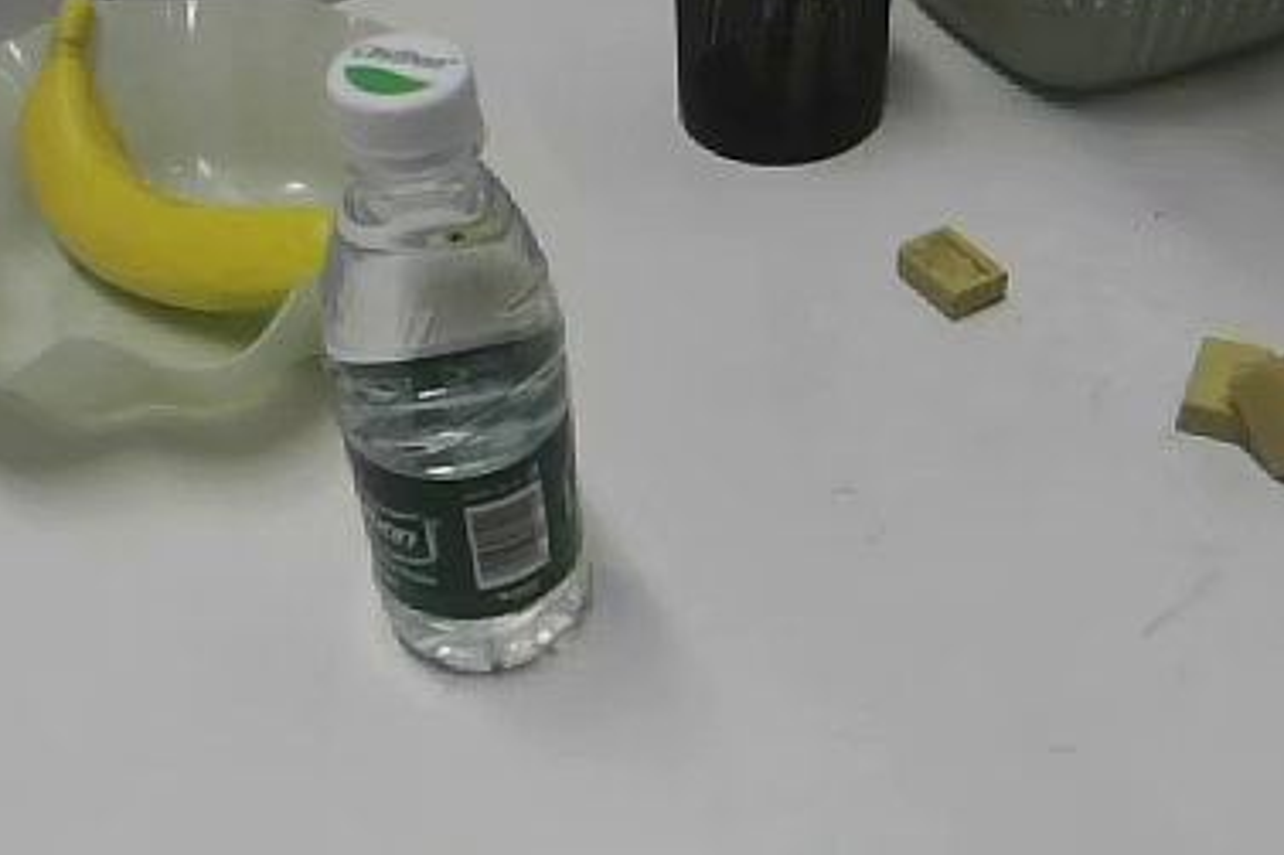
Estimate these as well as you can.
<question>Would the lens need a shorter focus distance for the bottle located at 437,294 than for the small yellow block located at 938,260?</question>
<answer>Yes</answer>
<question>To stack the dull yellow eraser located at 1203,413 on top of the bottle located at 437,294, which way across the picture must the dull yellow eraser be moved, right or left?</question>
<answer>Left</answer>
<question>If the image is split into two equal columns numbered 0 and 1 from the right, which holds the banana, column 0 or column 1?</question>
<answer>Column 1</answer>
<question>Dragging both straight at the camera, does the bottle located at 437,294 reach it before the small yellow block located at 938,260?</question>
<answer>Yes</answer>
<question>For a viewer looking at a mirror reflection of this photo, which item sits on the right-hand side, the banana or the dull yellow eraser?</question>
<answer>The banana</answer>
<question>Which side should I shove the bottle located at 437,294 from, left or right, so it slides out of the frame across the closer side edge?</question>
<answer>Right</answer>
